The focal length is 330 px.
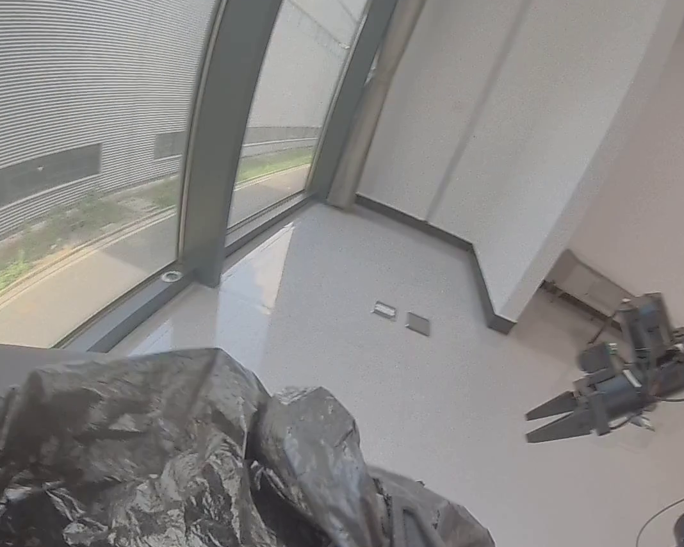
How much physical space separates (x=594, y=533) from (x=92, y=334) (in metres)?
1.682

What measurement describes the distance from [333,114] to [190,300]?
1738 mm

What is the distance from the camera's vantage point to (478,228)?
8.611 feet

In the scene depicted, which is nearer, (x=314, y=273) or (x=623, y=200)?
(x=314, y=273)

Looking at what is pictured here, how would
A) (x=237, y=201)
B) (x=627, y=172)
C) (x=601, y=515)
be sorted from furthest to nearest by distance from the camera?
(x=627, y=172) > (x=237, y=201) > (x=601, y=515)

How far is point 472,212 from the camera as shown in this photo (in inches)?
102.66

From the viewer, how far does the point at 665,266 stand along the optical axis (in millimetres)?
2195

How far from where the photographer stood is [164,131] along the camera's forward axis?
91.0cm

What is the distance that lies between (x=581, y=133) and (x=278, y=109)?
153.5 cm

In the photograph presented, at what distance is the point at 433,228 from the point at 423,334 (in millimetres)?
1527

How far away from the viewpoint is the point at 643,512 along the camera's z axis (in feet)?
2.562

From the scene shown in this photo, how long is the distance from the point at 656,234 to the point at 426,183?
2089 millimetres

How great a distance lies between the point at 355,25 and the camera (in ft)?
6.579

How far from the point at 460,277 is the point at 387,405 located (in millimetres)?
1420

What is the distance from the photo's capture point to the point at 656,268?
222.6cm

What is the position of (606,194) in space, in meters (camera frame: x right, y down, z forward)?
(2.123, -0.733, 2.218)

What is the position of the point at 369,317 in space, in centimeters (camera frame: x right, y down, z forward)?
(11.6, 18.7, 140.9)

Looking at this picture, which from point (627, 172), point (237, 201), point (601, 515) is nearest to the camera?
point (601, 515)

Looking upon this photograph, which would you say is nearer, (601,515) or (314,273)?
(601,515)

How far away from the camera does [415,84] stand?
7.756 ft

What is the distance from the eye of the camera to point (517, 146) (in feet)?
7.533

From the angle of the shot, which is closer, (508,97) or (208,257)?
(208,257)

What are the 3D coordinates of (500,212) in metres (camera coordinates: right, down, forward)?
(1.142, -0.471, 2.271)
